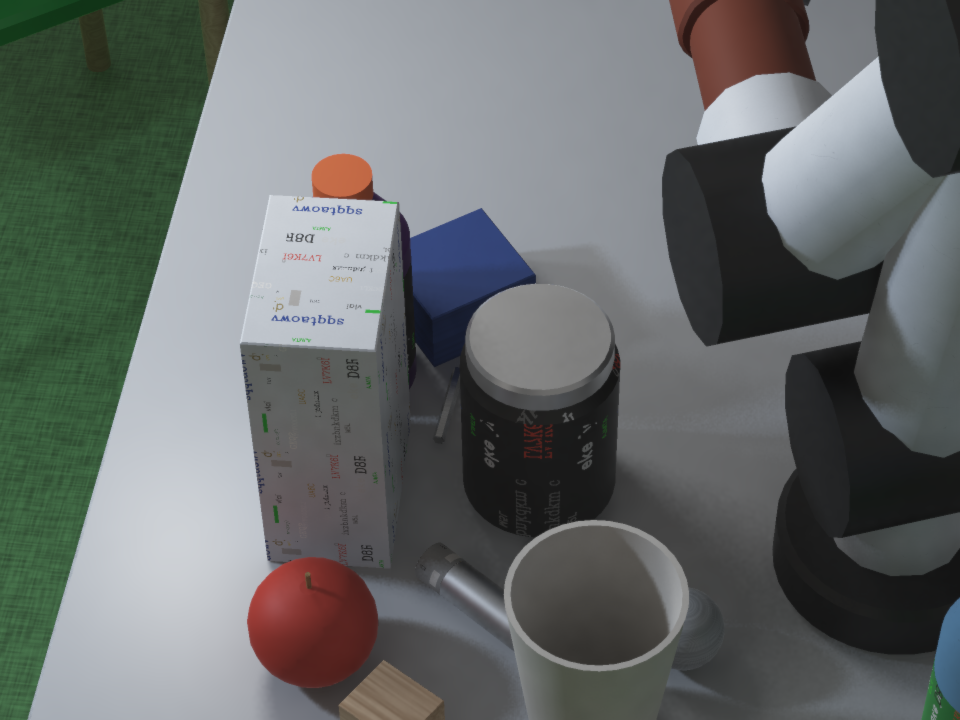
* **the box at <328, 378> z-depth:** 1.16 meters
* **the battery at <465, 589> distance to camera:** 1.23 meters
* **the cup at <595, 620> camera range:** 1.19 meters
* **farther object (point <563, 146> | point <675, 643>):** point <563, 146>
